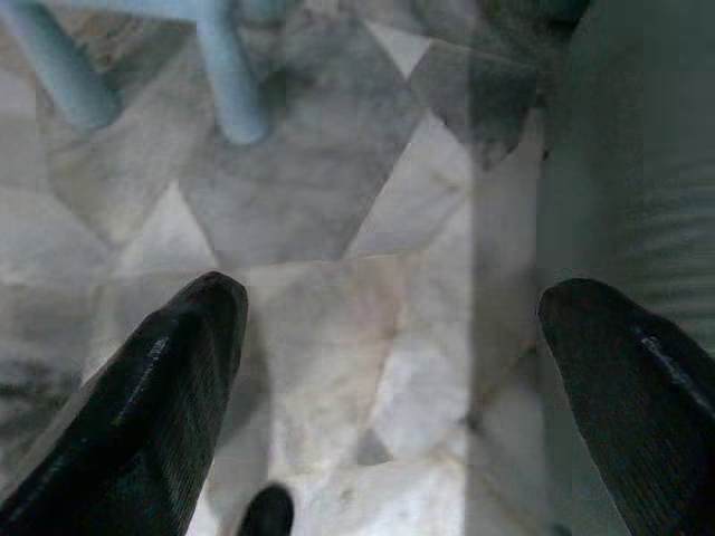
Pick the farther one: the point at (211, 316) or the point at (502, 420).
Depth comparison of the point at (211, 316) and the point at (502, 420): the farther is the point at (502, 420).
How far off is the point at (272, 91) from the point at (211, 316)?
The direct distance between the point at (211, 316) and the point at (272, 91) works out to 0.831 m.
Does the camera see the point at (283, 142) at a greater distance than the point at (677, 415)?
Yep.
Say the depth of the point at (132, 364).
The distance from the camera to the point at (132, 364) is 0.064 m.
By how much does the camera's distance to the point at (272, 91) exceed its distance to the point at (65, 268)?
The depth of the point at (272, 91) minus the depth of the point at (65, 268) comes out to 0.118 m.
distance the point at (502, 420) and the point at (677, 415)
Taking depth into account, the point at (502, 420) and the point at (677, 415) are 0.701 m apart.
